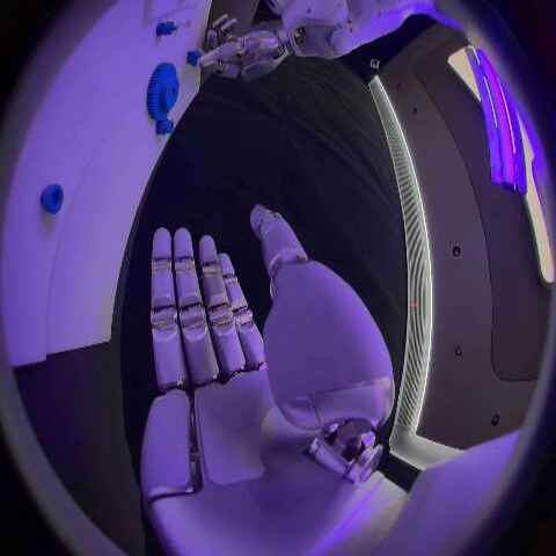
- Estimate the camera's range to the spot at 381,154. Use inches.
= 50.8
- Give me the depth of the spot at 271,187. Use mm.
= 644
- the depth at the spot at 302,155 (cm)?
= 74.6
